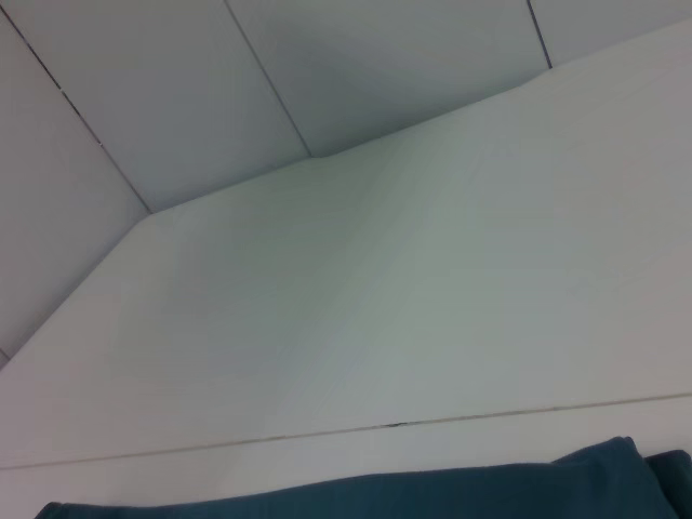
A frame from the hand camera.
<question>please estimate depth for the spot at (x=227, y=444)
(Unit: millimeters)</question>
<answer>548 mm</answer>
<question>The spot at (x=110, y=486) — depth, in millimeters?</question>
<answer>580 mm</answer>
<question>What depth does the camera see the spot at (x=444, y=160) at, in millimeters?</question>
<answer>804 mm</answer>
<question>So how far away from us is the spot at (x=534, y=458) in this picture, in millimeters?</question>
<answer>391 mm</answer>
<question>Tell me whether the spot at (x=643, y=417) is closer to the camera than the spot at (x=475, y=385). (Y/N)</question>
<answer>Y</answer>
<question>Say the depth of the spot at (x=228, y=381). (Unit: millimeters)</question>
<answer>628 mm</answer>
